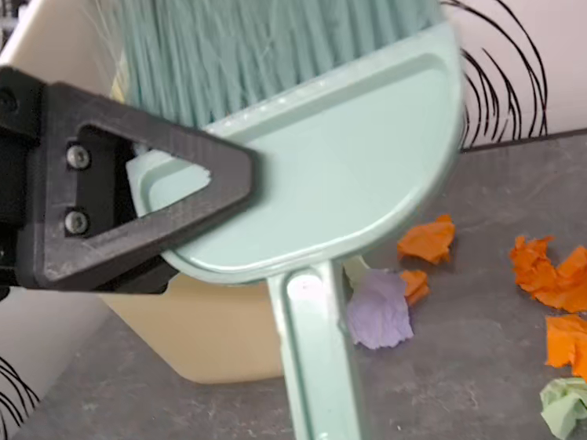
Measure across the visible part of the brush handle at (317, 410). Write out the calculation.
Physical size ~ 2.1 cm
Edge pixels: (291, 415), (359, 403)
Apparent size = sqrt((359 - 291)**2 + (415 - 403)**2) = 69 px
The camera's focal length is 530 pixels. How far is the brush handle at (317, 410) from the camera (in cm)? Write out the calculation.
Distance from the camera = focal length * physical size / apparent size = 530 * 2.1 / 69 = 16.1 cm
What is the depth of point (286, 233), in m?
0.163
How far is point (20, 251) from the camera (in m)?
0.183
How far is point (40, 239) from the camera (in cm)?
17.9
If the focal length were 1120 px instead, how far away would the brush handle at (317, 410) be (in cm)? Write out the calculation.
Distance from the camera = focal length * physical size / apparent size = 1120 * 2.1 / 69 = 34.1 cm
